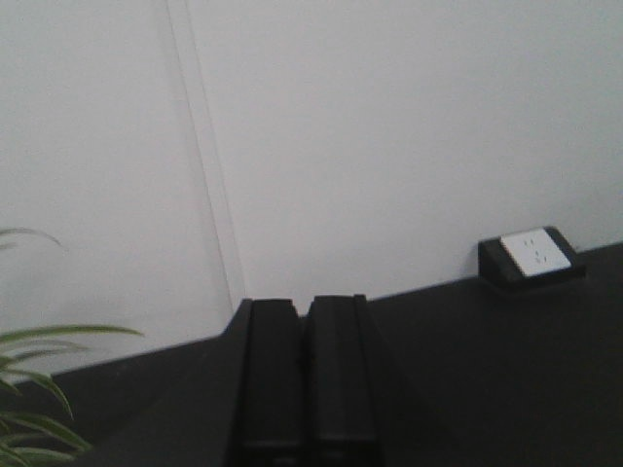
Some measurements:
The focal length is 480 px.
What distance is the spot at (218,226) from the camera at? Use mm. ~754 mm
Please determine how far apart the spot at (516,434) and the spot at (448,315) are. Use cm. ~25.2 cm
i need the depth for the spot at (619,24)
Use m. ~0.813 m
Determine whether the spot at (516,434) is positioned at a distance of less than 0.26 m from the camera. No
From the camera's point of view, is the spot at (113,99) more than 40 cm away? Yes
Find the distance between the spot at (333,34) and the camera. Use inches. ~28.3 in
